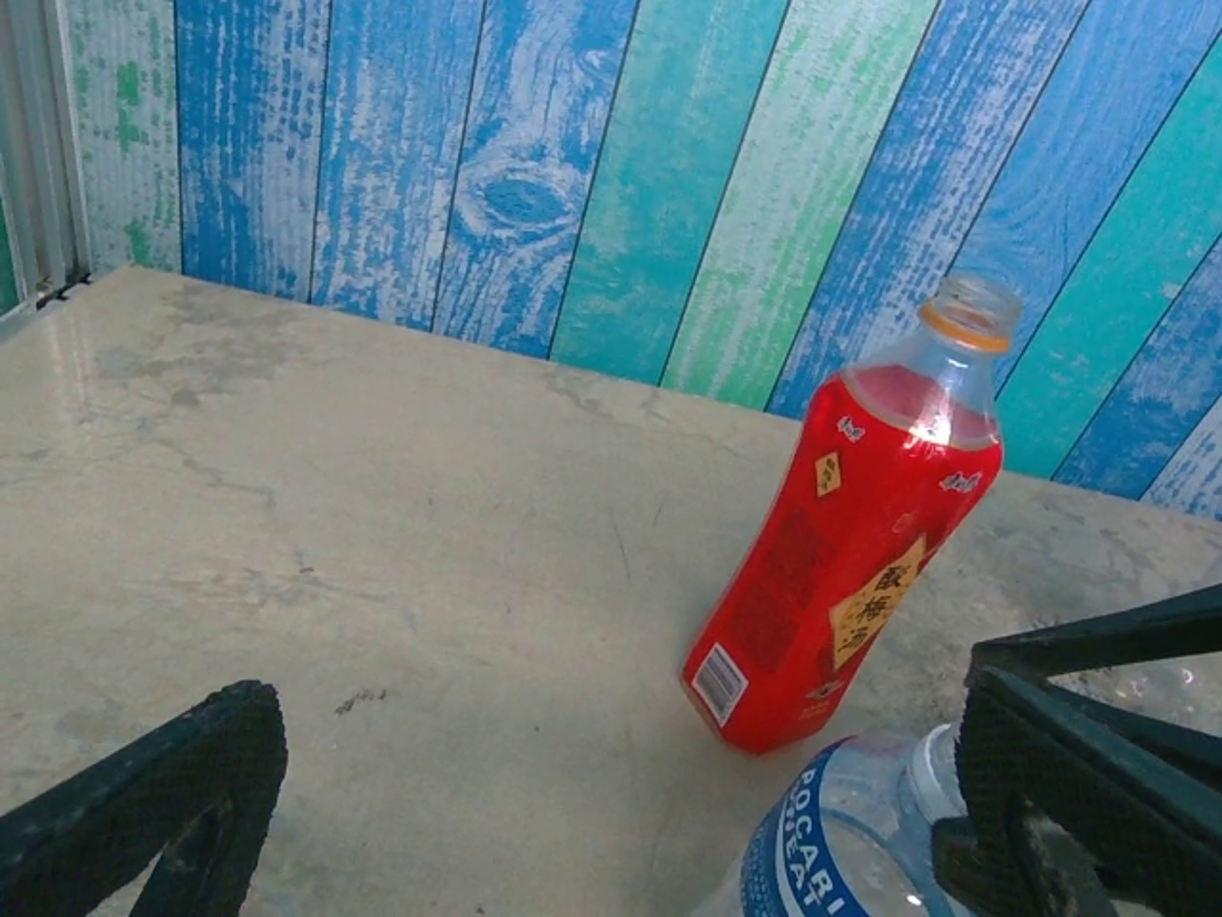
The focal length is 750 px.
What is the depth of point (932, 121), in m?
0.52
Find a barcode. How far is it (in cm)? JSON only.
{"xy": [720, 681], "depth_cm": 32.9}
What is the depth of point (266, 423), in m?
0.43
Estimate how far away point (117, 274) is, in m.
0.52
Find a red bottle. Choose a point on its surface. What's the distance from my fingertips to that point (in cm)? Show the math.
Where the fingertips would meet: at (619, 718), depth ≈ 9.5 cm
Red bottle: at (831, 554), depth ≈ 27.3 cm
Forward = object depth − fingertip depth = 27.3 − 9.5 = 17.8 cm
Right of the fingertips ≈ 7.9 cm
Down from the fingertips ≈ 0.2 cm
Straight-line distance = √(forward² + right² + down²) = √(17.8² + 7.9² + 0.2²) = 19.5 cm
